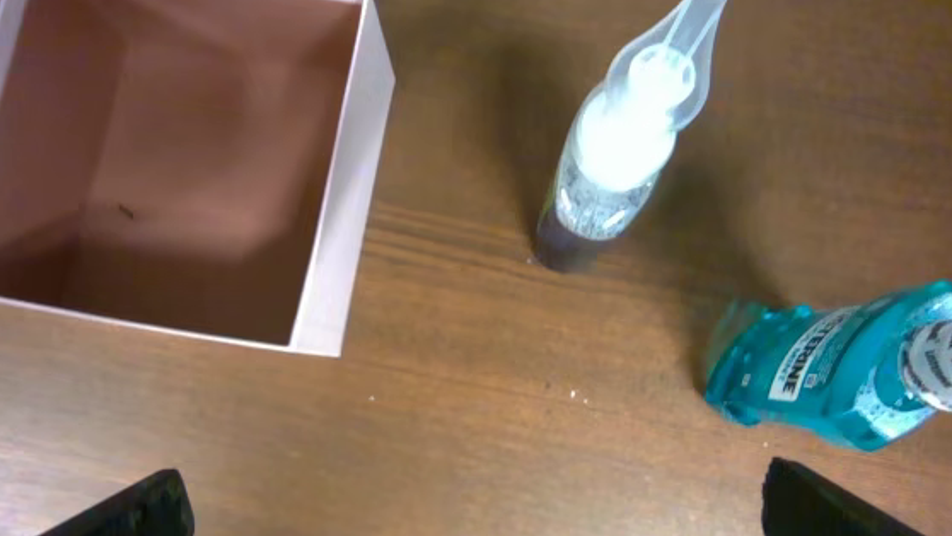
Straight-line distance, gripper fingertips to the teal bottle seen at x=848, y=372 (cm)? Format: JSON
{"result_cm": 19.9}
